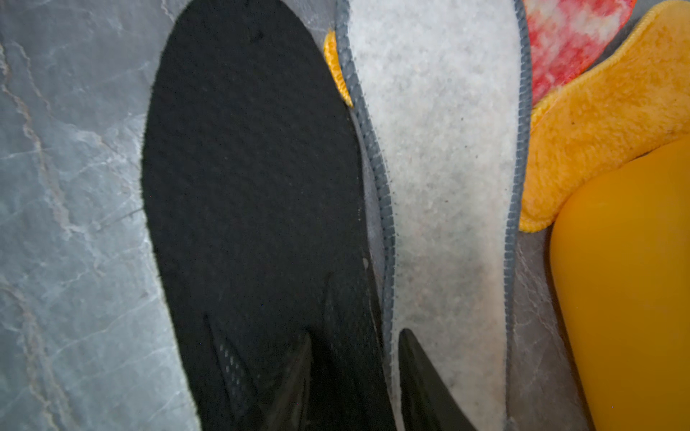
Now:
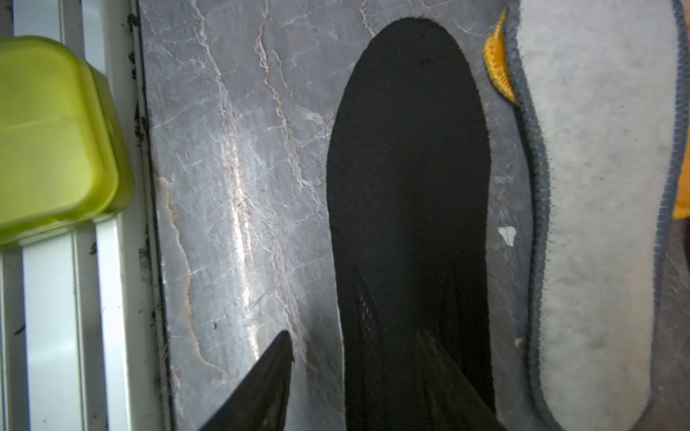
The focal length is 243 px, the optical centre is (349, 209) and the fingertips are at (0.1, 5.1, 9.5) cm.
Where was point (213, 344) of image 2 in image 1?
out of view
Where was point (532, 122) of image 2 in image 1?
[369, 137]
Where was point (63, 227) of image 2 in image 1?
out of view
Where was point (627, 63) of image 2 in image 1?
[467, 69]
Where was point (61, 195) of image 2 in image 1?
out of view
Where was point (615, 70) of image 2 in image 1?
[454, 78]
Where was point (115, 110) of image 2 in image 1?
out of view
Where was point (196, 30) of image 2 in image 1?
out of view
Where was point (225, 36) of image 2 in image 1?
out of view
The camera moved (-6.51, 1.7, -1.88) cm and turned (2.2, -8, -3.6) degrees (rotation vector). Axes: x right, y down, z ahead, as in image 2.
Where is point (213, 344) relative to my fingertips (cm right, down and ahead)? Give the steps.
In image 1: out of view, so can't triangulate
Estimated depth ≈ 11.0 cm
Right of the camera ≈ -6.2 cm
Down from the camera ≈ 5.7 cm
Offset = (right, down, depth) - fingertips = (-6.2, 5.7, 11.0) - (0.1, 5.1, 9.5) = (-6.3, 0.6, 1.5) cm
Would closing now pinch that exact spot? no
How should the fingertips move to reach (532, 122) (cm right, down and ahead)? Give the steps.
In image 1: (369, 137)
Lens distortion: small
With the camera's turn undone = (369, 137) rotated by (-2.2, 8, 3.6) degrees = (408, 148)
Disparity in x = 408 - 532 = -124 px
Pixels from centre = 408 - 349 = 59 px
Depth = (focal length * move right - pixels from centre * move ahead) / disparity = (243 * (-6.51) - 59 * (-1.88)) / (-124) = (-1581.93 - (-110.92)) / (-124) = -1471.01 / (-124) = 11.9 cm
Right of the camera ≈ 8.9 cm
Down from the camera ≈ -4.0 cm
Offset = (right, down, depth) - fingertips = (8.9, -4.0, 11.9) - (0.1, 5.1, 9.5) = (8.8, -9.1, 2.4) cm
Would closing now pinch that exact spot? no
